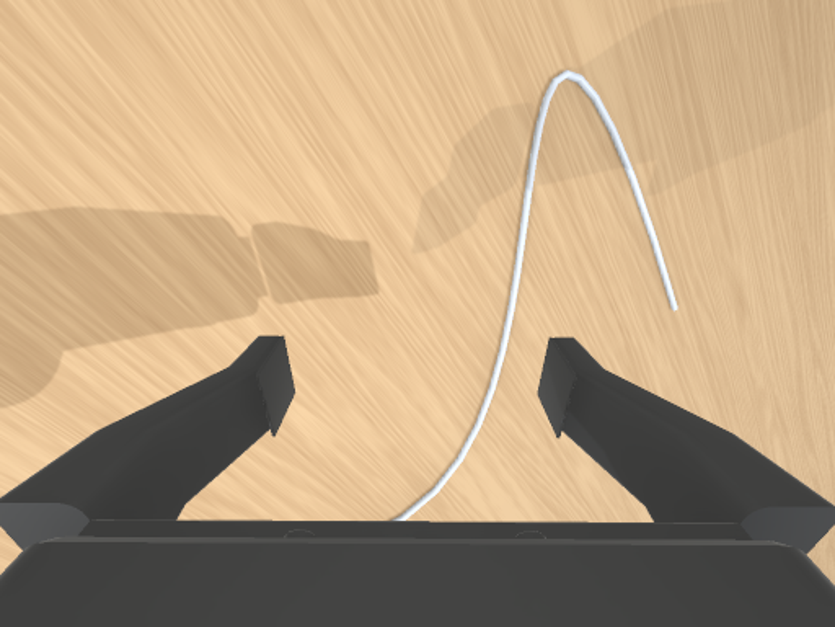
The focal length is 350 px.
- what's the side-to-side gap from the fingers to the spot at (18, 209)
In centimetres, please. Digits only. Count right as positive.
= -13.8
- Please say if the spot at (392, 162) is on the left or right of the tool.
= left
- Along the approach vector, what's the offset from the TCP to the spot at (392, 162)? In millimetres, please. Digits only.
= 83
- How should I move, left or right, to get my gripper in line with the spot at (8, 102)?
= left
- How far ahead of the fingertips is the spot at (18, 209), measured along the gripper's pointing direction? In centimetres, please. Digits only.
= 3.2
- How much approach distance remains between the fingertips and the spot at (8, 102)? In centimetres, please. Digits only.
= 4.1
